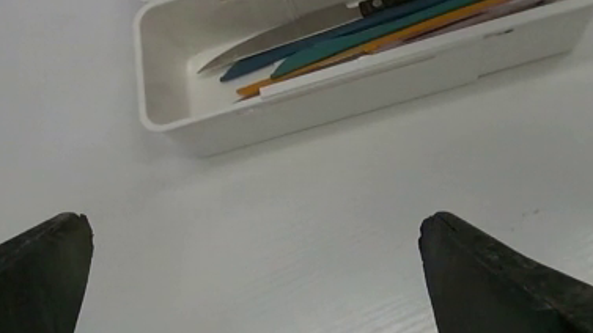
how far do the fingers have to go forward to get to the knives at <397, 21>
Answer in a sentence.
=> Looking down the gripper's axis, the fingertips are behind the knives at <397, 21> by 245 millimeters.
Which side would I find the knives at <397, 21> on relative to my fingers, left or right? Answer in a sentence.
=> Compared with the jaws, the knives at <397, 21> is off to the right.
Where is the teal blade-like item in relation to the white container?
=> The teal item is inside the white container.
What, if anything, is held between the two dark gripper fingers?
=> Nothing
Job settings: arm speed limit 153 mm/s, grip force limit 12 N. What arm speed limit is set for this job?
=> 153 mm/s
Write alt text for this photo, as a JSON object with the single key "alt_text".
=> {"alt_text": "A white tray of colourful knives on a pale surface, with two dark gripper fingers at the lower edges."}
